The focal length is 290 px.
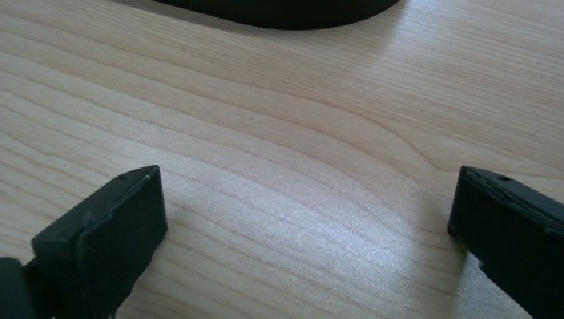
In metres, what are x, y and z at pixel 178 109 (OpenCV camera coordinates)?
(-0.043, -0.021, 0.120)

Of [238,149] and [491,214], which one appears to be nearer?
[491,214]

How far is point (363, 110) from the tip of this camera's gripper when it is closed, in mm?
37

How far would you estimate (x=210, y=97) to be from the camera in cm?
12.2

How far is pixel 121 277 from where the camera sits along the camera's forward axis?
60mm

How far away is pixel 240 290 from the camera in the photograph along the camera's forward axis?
9.0 centimetres

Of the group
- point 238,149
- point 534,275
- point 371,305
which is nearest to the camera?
point 534,275

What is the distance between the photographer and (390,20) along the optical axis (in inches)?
5.61

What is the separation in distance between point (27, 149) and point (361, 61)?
142mm

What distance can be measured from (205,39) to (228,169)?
2.75 inches

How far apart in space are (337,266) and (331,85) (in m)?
0.074

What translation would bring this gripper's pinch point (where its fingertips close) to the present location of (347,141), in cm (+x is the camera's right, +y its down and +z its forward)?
(1.7, -1.3, 0.1)

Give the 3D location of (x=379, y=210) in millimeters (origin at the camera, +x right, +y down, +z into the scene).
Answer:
(34, 18, 101)

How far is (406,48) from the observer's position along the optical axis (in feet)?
0.442

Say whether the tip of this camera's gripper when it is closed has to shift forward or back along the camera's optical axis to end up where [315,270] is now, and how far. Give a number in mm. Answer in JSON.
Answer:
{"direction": "back", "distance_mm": 20}

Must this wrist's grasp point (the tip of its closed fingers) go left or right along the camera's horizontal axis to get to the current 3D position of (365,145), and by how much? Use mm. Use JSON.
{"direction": "right", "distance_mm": 24}

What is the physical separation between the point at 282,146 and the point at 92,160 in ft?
0.238

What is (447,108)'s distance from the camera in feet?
0.393

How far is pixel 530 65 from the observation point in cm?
13.0

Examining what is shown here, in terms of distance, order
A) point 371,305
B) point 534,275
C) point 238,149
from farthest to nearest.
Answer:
1. point 238,149
2. point 371,305
3. point 534,275

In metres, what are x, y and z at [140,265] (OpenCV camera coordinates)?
(-0.034, 0.025, 0.069)

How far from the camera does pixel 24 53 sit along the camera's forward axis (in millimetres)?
133

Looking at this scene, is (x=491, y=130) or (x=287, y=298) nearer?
(x=287, y=298)

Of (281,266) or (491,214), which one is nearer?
(491,214)

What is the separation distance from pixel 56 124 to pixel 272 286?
107 millimetres

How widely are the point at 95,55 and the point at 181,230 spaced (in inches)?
3.79

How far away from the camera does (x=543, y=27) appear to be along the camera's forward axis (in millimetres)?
140
